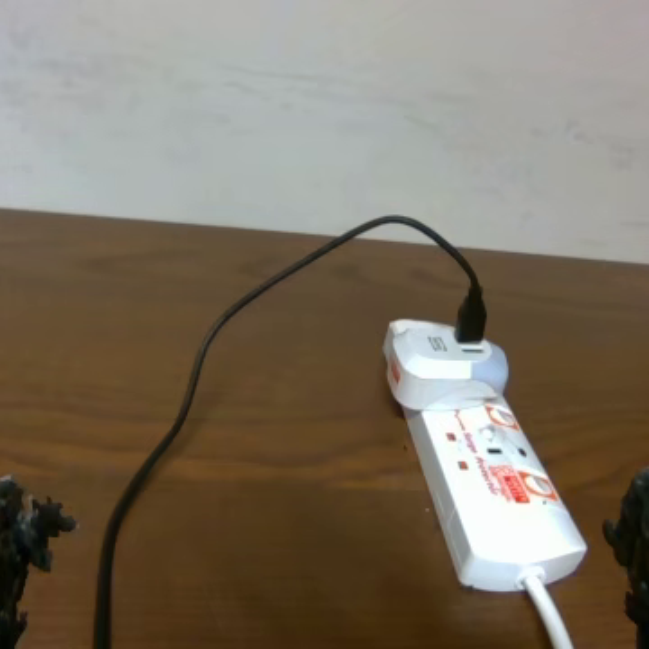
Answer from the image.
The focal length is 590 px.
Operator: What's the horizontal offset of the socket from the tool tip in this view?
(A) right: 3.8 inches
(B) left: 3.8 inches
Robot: A
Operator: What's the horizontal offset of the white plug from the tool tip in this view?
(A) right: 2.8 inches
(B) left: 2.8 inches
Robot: A
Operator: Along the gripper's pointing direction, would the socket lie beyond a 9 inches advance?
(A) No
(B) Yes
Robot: A
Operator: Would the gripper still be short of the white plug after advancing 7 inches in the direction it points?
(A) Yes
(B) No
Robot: A
